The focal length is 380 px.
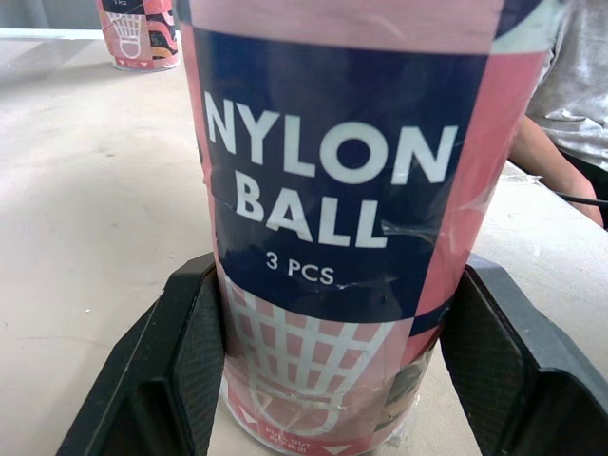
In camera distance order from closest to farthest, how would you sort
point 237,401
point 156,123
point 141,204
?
point 237,401
point 141,204
point 156,123

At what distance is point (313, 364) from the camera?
0.070 meters

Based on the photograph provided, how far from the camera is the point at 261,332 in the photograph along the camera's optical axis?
2.78 inches

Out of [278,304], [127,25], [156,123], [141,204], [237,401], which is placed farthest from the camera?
[127,25]

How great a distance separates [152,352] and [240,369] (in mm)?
27

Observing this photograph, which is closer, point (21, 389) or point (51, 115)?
point (21, 389)

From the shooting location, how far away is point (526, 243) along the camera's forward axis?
17.0cm

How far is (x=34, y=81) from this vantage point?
34.0 cm

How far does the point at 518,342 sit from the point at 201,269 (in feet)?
0.197

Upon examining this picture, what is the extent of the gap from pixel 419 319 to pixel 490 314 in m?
0.013

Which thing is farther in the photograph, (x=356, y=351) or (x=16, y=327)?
(x=16, y=327)

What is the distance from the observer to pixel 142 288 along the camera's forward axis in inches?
5.38

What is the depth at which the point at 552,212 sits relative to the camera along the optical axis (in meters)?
0.193

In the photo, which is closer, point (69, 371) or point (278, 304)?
point (278, 304)

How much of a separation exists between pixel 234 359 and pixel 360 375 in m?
0.030

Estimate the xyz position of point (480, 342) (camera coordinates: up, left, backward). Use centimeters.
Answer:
(-2.1, -3.3, -6.9)

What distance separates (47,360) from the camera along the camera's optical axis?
0.366 feet

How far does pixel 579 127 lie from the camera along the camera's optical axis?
0.775m

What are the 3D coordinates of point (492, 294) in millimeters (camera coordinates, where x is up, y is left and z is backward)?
(-12, -35, -68)

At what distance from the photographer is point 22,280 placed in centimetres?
13.8

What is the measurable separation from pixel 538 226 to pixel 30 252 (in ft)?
0.751

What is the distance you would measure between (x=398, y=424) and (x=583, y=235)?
14.7 centimetres

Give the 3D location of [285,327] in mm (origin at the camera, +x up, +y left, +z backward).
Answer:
(-18, 3, -66)
